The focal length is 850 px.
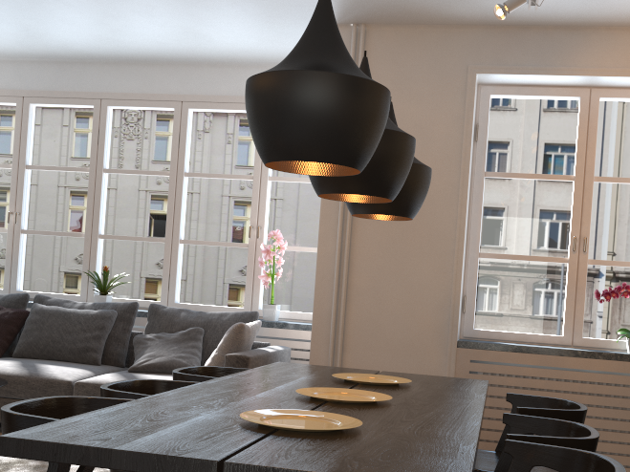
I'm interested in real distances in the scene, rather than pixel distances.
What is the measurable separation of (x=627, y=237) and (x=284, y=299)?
2396cm

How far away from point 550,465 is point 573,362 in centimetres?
285

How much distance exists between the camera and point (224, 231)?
6292cm

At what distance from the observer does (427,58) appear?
5.43 meters

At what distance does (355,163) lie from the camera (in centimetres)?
233

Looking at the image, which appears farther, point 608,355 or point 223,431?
point 608,355

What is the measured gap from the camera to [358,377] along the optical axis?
3817 millimetres

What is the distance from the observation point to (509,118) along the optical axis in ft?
184

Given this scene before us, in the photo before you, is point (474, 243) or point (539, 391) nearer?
point (539, 391)

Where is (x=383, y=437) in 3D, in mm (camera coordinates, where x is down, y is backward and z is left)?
(554, -2293, -189)

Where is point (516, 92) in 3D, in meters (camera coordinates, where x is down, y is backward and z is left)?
(-0.93, -5.52, -1.31)

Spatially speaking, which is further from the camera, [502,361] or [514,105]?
[514,105]

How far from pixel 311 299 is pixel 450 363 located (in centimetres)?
5536

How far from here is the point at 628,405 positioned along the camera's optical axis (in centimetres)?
499

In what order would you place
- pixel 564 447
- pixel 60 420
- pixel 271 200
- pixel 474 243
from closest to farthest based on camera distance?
pixel 60 420 < pixel 564 447 < pixel 474 243 < pixel 271 200

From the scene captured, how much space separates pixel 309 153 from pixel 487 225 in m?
54.7

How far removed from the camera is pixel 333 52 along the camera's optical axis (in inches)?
92.3

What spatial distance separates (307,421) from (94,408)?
746mm

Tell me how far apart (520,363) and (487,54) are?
194 centimetres

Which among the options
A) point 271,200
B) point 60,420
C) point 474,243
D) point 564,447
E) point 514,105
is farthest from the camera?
point 271,200

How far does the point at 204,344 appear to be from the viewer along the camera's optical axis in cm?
584

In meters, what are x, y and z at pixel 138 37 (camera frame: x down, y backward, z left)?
(-1.42, -6.25, 1.27)

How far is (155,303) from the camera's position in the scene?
6713 mm
